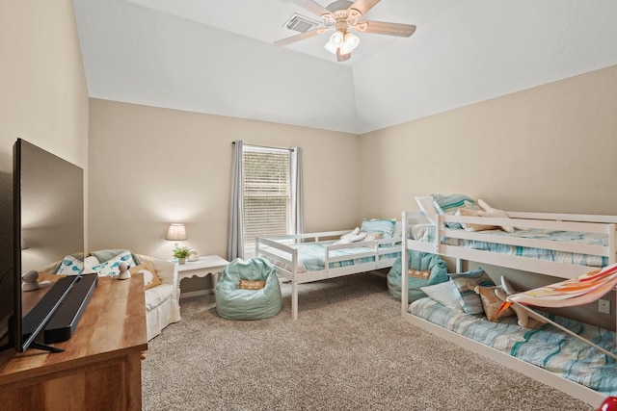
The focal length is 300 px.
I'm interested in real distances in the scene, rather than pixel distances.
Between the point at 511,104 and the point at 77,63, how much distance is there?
169 inches

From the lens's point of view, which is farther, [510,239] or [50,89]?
[510,239]

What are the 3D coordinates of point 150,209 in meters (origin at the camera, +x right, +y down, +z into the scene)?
(-1.90, 0.05, 3.67)

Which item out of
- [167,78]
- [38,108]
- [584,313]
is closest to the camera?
[38,108]

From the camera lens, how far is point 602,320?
270 cm

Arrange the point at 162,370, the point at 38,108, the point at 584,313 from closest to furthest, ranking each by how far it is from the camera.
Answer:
the point at 38,108 < the point at 162,370 < the point at 584,313

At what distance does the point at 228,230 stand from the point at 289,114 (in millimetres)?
1897

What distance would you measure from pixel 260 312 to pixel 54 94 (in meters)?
2.43

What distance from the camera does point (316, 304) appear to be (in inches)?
143

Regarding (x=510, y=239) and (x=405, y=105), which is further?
(x=405, y=105)

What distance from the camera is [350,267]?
360 cm

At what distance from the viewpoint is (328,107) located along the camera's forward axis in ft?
15.1

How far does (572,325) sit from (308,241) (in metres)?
3.22

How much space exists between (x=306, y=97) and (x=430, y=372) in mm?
3584

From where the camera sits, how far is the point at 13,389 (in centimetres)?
85

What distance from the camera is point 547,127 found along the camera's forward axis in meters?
3.05

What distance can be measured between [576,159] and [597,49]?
941 mm

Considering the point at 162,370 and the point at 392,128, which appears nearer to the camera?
the point at 162,370

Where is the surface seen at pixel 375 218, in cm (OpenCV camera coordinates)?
(108, 22, 492)

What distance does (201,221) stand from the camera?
3984 millimetres

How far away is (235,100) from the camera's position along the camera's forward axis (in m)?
3.99

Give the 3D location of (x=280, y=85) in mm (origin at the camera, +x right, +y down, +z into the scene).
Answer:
(-375, -1587, 4008)

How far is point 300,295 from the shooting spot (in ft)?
13.0
